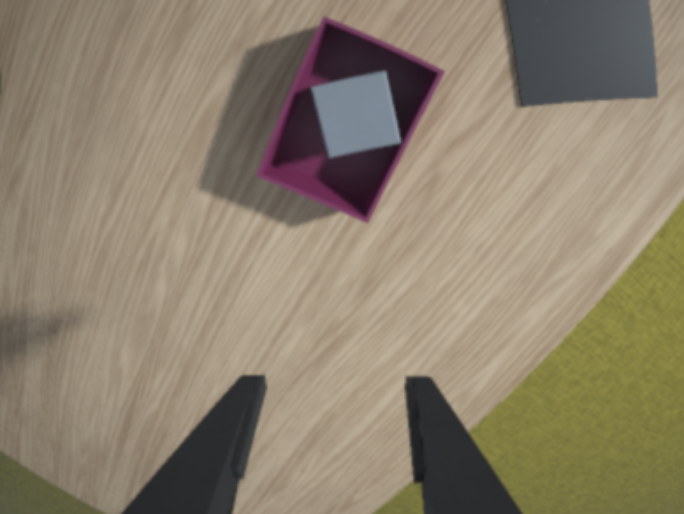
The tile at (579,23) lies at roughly 213 millimeters from the camera.
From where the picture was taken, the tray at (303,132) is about 256 millimeters away.
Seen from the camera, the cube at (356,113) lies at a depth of 213 millimeters.
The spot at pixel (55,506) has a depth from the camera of 1769 millimeters.
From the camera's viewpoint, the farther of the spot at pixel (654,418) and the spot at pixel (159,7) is the spot at pixel (654,418).
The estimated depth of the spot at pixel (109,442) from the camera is 395 millimeters.
